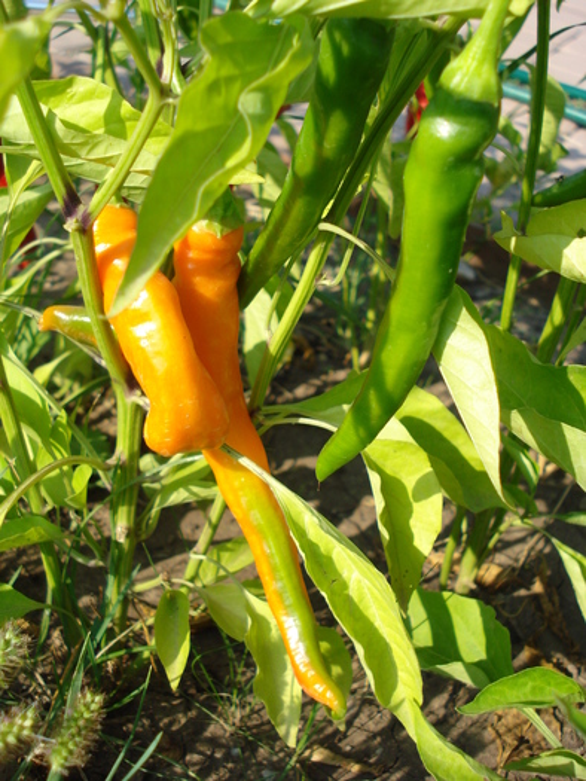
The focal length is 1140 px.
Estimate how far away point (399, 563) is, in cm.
43.7
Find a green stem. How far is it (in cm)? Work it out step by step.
Location: (344, 203)
Opposite edges: (249, 405), (451, 18)
Apparent span = √((451 - 249)² + (405 - 18)²) = 437 px
True span ≈ 14.6 cm
Depth = focal length × true span / apparent span = 1140 × 14.6 / 437 = 38.1 cm
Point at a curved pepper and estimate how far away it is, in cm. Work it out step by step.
Location: (232, 479)
Opposite edges: (192, 229), (335, 716)
Apparent span = √((335 - 192)² + (716 - 229)²) = 508 px
True span ≈ 18.8 cm
Depth = focal length × true span / apparent span = 1140 × 18.8 / 508 = 42.2 cm
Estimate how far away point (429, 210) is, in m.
0.327
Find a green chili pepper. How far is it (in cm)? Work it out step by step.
Location: (322, 142)
Opposite edges: (244, 305), (372, 23)
Apparent span = √((372 - 244)² + (305 - 23)²) = 310 px
True span ≈ 9.6 cm
Depth = focal length × true span / apparent span = 1140 × 9.6 / 310 = 35.3 cm
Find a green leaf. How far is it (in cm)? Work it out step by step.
Location: (216, 131)
Opposite edges: (112, 313), (278, 24)
Apparent span = √((278 - 112)² + (313 - 24)²) = 333 px
True span ≈ 8.5 cm
Depth = focal length × true span / apparent span = 1140 × 8.5 / 333 = 29.1 cm
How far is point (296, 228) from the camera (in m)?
0.375
